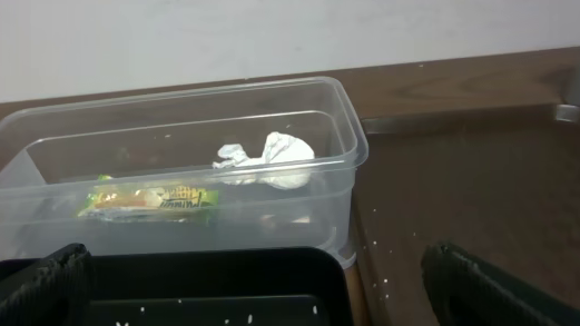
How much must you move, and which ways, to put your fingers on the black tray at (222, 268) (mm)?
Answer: For the jaws to reach the black tray at (222, 268), they need to travel 25 millimeters left, 131 millimeters down and 122 millimeters forward.
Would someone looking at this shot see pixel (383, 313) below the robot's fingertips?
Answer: Yes.
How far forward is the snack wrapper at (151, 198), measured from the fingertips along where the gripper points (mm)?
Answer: Looking down the gripper's axis, the fingertips are behind the snack wrapper at (151, 198) by 126 millimeters.
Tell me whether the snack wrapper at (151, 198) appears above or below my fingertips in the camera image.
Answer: The snack wrapper at (151, 198) appears above the fingertips in the camera image.
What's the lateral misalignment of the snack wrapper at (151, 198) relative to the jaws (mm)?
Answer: The side-to-side move that centers the gripper on the snack wrapper at (151, 198) is 69 millimeters left.
